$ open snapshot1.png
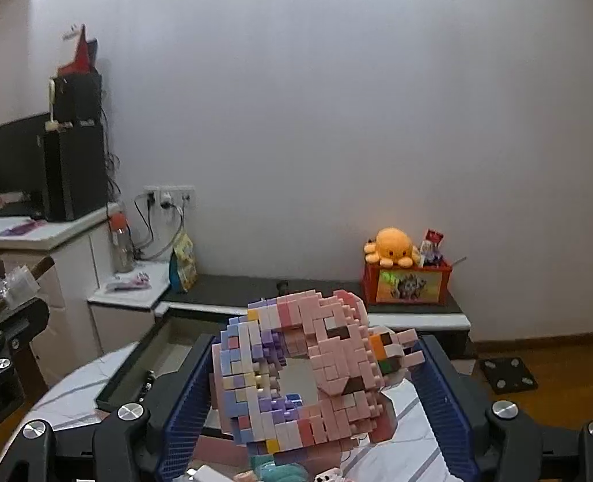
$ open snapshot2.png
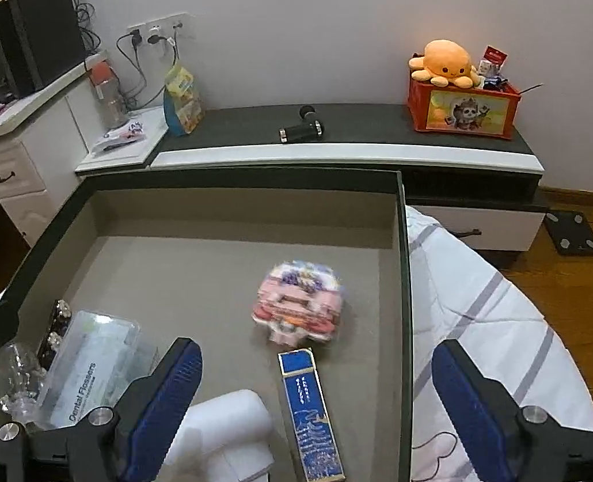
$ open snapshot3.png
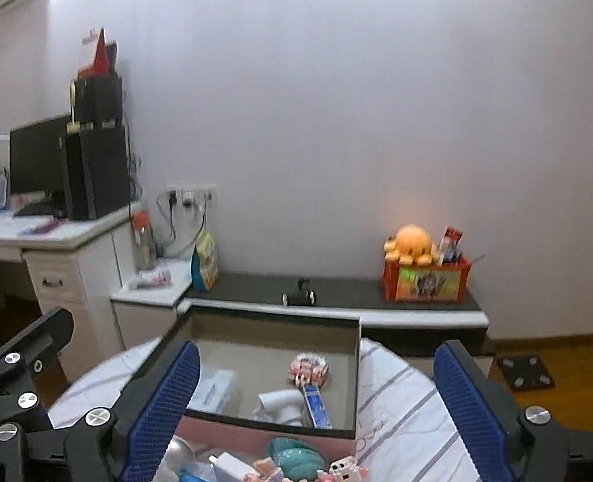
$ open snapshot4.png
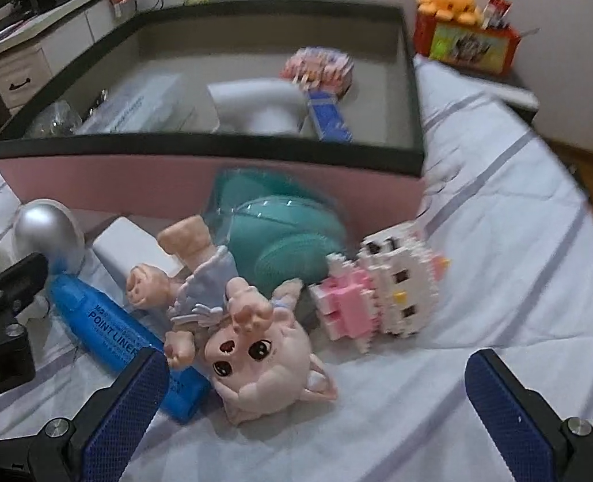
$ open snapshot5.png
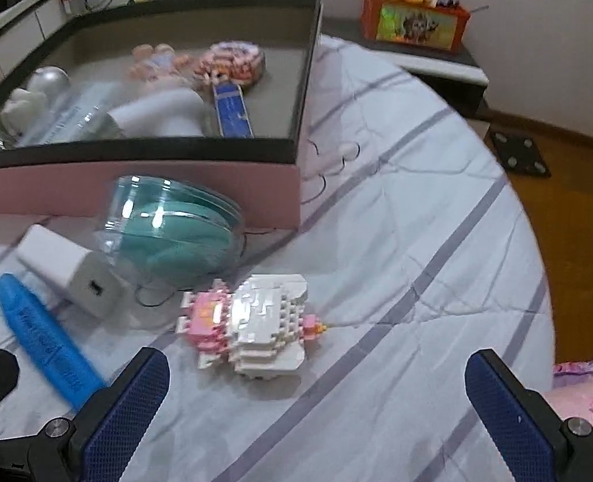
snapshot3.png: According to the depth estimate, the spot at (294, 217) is 1.50 m from the camera.
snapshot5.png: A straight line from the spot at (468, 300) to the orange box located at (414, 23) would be 1.08 m long.
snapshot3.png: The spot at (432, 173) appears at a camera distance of 1.38 m.
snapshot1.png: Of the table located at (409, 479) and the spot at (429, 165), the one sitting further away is the spot at (429, 165).
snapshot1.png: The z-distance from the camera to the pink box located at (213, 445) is 0.32 m.
